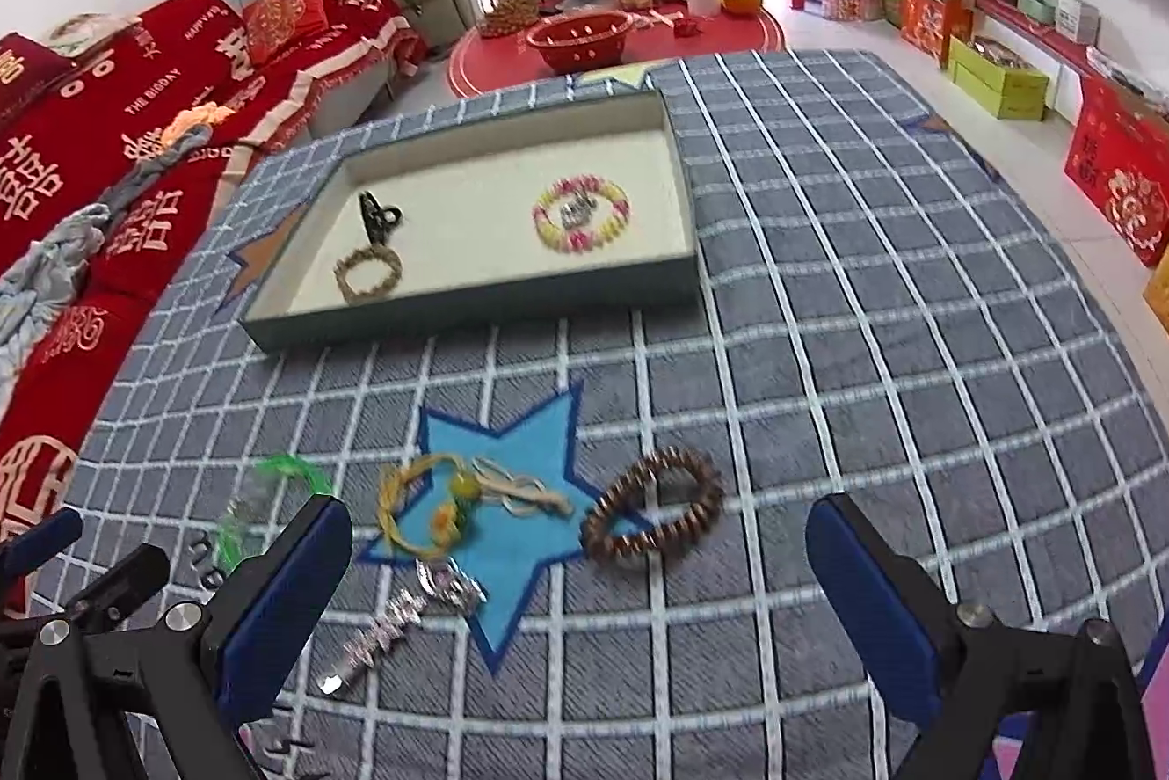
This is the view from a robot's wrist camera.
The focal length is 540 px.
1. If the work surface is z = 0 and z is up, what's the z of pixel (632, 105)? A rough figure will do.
Approx. 2 cm
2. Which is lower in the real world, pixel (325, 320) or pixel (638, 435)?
Pixel (638, 435)
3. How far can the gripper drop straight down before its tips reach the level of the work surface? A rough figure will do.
Approx. 9 cm
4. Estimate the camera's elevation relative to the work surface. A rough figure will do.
Approx. 21 cm
